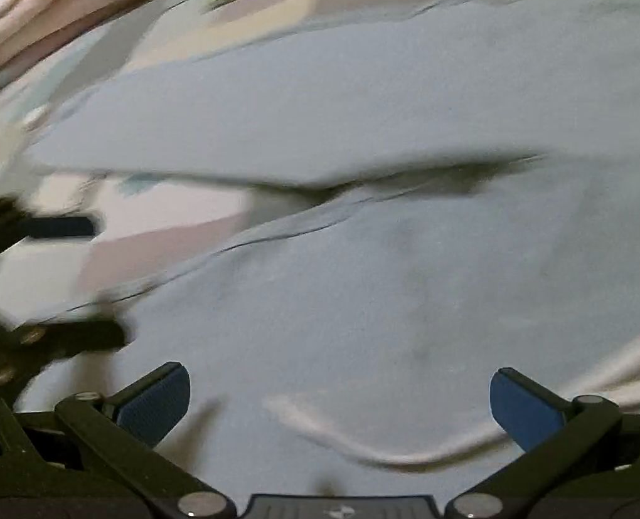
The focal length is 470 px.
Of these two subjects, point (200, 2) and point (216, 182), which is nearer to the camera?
point (216, 182)

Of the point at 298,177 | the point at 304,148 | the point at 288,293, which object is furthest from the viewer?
the point at 304,148

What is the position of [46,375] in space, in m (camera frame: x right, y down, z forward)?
(-0.205, 0.086, 0.298)

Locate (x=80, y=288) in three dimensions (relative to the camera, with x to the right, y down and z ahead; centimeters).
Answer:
(-19.8, 2.4, 35.0)

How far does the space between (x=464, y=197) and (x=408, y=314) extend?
2.89 inches

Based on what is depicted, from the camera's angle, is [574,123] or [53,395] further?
[53,395]

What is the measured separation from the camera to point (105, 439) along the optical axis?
0.071 m

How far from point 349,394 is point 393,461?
0.129 ft

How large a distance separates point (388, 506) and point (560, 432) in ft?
0.127

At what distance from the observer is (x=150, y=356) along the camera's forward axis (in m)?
0.266

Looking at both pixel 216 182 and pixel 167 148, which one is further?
pixel 167 148

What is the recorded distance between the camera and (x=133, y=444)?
72 mm

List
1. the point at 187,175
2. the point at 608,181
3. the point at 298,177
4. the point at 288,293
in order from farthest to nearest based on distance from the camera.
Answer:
the point at 187,175
the point at 298,177
the point at 288,293
the point at 608,181

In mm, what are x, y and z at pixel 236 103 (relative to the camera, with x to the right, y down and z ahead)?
(-78, -144, 411)

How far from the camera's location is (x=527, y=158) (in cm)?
21.8

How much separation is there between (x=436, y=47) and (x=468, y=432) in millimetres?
295

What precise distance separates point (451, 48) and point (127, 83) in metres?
0.452

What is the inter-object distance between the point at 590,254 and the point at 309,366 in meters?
0.143

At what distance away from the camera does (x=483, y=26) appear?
33.4 cm

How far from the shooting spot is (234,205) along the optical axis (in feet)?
1.060

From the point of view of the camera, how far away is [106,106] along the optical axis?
55.7 cm

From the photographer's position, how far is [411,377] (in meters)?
0.198

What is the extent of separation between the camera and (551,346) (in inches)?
7.01
